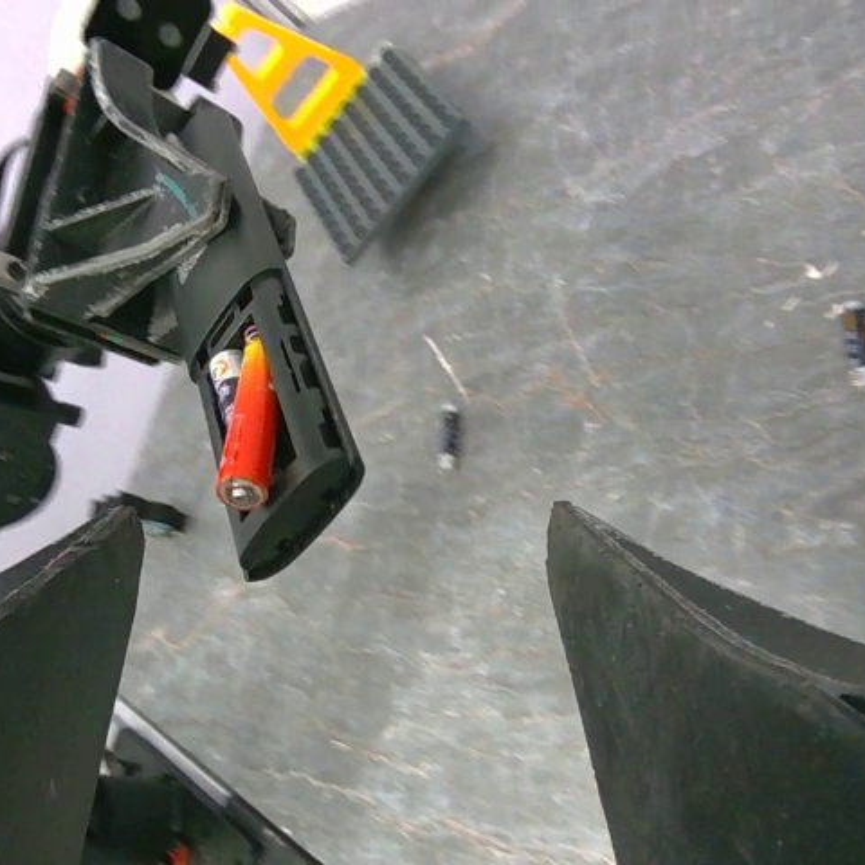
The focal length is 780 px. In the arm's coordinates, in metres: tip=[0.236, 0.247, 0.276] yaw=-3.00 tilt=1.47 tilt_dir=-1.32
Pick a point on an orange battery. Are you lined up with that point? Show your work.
Orange battery: pixel (244, 476)
Where the gripper would land if it went straight down: (809, 714)
Error right in the image ≈ -0.011 m
Error up in the image ≈ 0.009 m
Image right, in the arm's axes = (cos(yaw), sin(yaw)) = (cos(-3.00), sin(-3.00)) = (-0.990, -0.141)
Image up, in the arm's axes = (-sin(yaw), cos(yaw)) = (0.141, -0.990)
Move = error right * image right + error up * image up = -0.011 * (-0.990, -0.141) + 0.009 * (0.141, -0.990) = (0.012, -0.007) m
New position = tip + move = (0.236, 0.247) + (0.012, -0.007) = (0.248, 0.240) m
Distance to move = sqrt(0.012^2 + (-0.007)^2) = 0.014 m
Lined up (within 0.02 m)? 0.014 < 0.02, so yes
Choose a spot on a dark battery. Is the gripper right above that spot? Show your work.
Dark battery: pixel (855, 314)
Where the gripper would land if it went straight down: (809, 714)
Error right in the image ≈ 0.069 m
Error up in the image ≈ 0.159 m
Image right, in the arm's axes = (cos(yaw), sin(yaw)) = (cos(-3.00), sin(-3.00)) = (-0.990, -0.141)
Image up, in the arm's axes = (-sin(yaw), cos(yaw)) = (0.141, -0.990)
Move = error right * image right + error up * image up = 0.069 * (-0.990, -0.141) + 0.159 * (0.141, -0.990) = (-0.046, -0.167) m
New position = tip + move = (0.236, 0.247) + (-0.046, -0.167) = (0.190, 0.080) m
Distance to move = sqrt((-0.046)^2 + (-0.167)^2) = 0.173 m
Lined up (within 0.02 m)? 0.173 >= 0.02, so no
